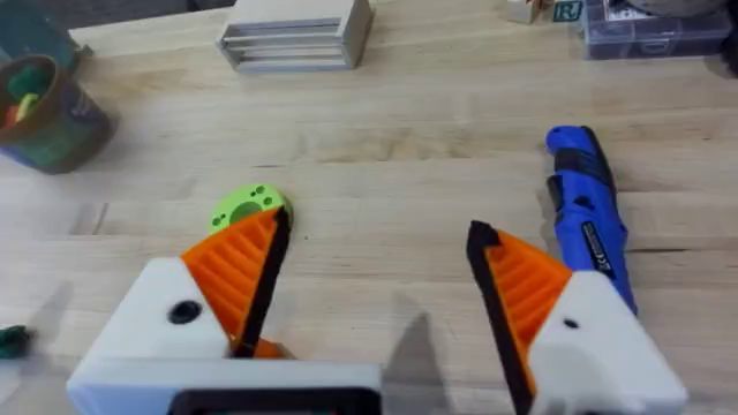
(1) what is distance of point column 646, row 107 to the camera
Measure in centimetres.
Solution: 43.0
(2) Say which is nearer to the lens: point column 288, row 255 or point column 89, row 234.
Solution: point column 288, row 255
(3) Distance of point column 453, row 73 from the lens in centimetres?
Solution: 51.1
